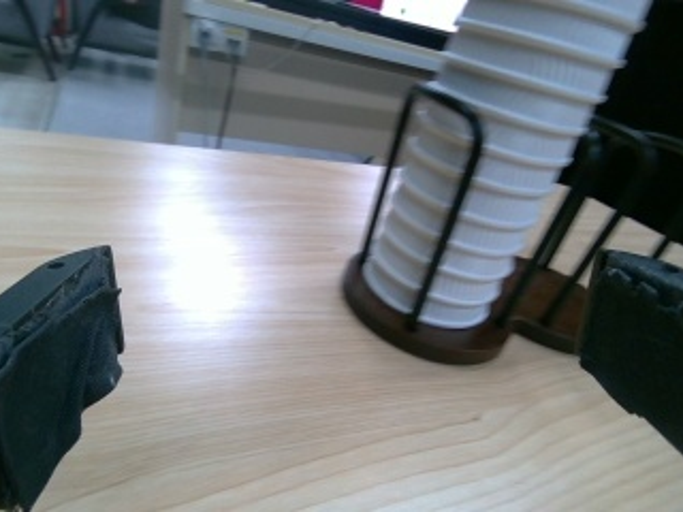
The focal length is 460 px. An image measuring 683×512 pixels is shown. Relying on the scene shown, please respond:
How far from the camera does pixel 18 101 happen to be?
2.192m

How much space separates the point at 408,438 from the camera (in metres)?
0.205

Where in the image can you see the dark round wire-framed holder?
(447, 325)

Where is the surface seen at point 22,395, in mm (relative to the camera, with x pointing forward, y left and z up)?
(58, 42, -19)

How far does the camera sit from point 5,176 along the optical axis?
0.298 meters

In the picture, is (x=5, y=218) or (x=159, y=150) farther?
(x=159, y=150)

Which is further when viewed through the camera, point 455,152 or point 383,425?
point 455,152

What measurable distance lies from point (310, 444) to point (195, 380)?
56mm

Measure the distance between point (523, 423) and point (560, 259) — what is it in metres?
0.253

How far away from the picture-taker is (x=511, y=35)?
20.3 cm

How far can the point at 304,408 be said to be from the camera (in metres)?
0.202

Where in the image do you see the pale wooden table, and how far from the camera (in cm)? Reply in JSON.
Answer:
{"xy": [223, 353], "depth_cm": 21.6}

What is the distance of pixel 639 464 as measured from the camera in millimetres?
234

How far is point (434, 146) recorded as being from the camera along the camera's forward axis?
0.238 metres

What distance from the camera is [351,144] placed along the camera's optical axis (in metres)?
1.737

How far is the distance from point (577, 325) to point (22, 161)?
0.409m

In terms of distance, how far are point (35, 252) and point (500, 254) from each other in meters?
0.249

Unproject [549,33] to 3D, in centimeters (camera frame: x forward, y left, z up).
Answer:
(20.0, -8.6, 9.3)

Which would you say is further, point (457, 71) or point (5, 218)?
point (5, 218)
